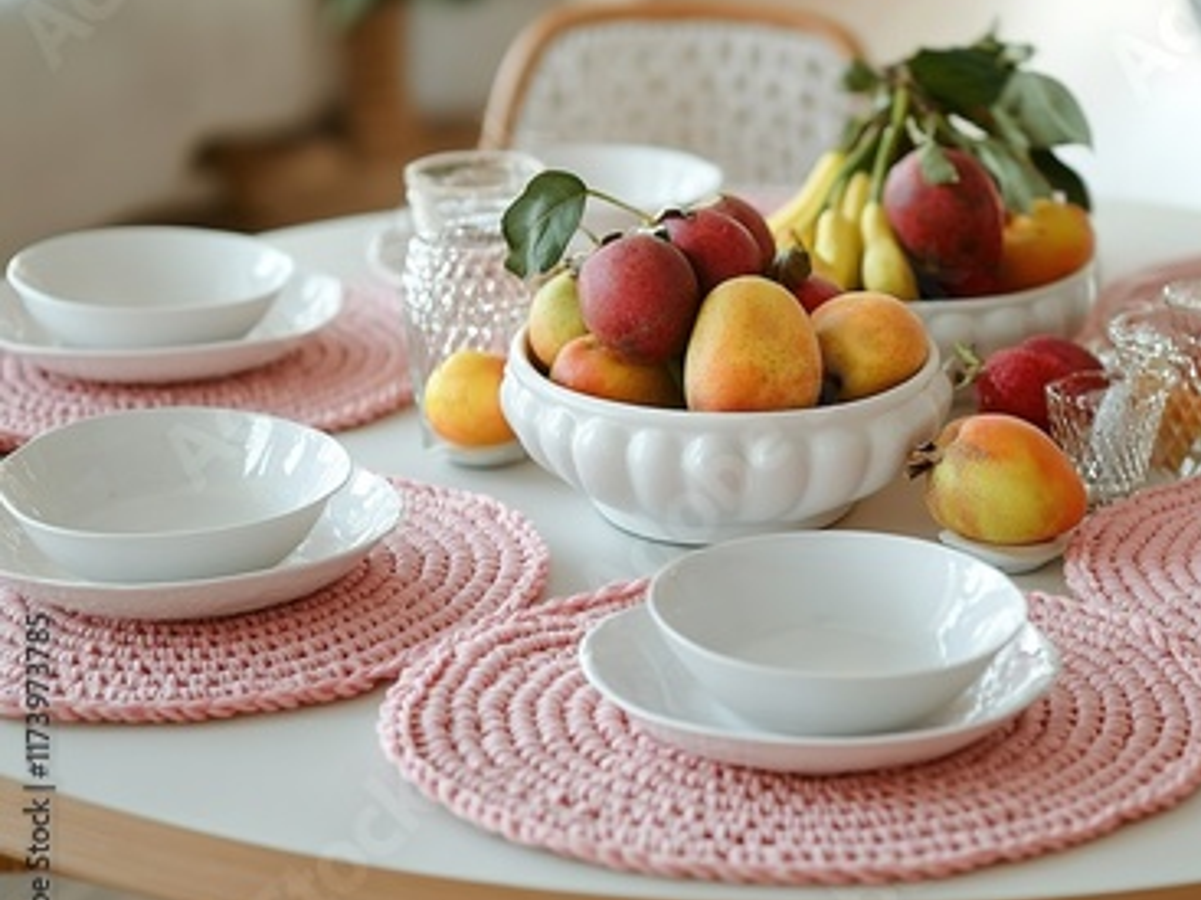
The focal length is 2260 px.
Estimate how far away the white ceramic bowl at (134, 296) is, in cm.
159.4
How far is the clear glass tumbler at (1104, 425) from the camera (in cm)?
131.5
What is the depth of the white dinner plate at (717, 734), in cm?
101.7
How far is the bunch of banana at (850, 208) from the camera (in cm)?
148.7
